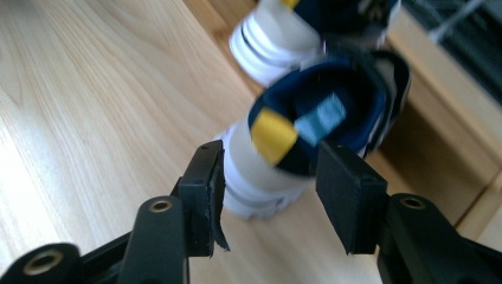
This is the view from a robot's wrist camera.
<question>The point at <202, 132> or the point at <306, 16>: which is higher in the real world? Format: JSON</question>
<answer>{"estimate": "point at <306, 16>"}</answer>
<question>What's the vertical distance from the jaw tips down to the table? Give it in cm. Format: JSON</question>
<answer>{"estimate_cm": 11.5}</answer>
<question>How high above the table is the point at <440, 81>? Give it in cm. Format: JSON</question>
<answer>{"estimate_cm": 0.0}</answer>
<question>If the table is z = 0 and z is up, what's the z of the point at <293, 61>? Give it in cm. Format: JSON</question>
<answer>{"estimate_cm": 3.7}</answer>
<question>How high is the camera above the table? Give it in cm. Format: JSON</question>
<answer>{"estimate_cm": 21.7}</answer>
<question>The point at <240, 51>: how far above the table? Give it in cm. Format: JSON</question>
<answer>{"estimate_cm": 2.9}</answer>
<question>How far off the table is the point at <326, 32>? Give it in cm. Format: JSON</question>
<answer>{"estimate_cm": 6.8}</answer>
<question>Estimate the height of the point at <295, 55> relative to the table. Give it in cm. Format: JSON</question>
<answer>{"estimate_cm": 4.3}</answer>
